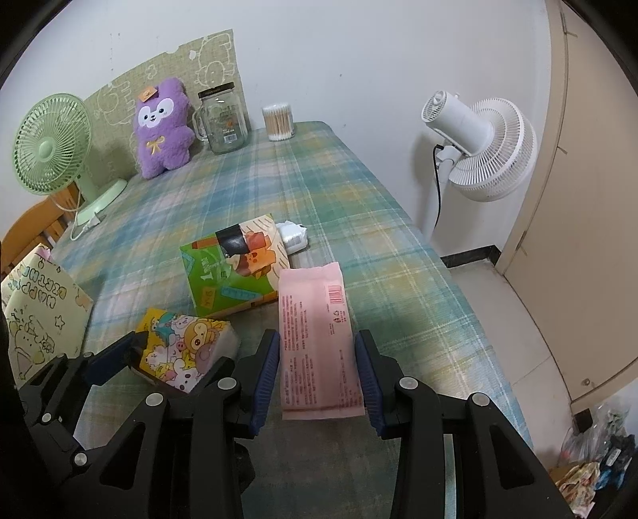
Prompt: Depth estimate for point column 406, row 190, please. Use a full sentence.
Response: Point column 406, row 190 appears at a camera distance of 27.7in.

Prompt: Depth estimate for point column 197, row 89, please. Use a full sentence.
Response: Point column 197, row 89 appears at a camera distance of 15.3in.

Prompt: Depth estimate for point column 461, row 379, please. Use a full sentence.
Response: Point column 461, row 379 appears at a camera distance of 4.6in.

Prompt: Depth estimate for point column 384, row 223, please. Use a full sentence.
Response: Point column 384, row 223 appears at a camera distance of 8.5in.

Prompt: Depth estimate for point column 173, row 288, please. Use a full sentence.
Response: Point column 173, row 288 appears at a camera distance of 7.5in.

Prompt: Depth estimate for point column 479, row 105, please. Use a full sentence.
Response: Point column 479, row 105 appears at a camera distance of 16.2in.

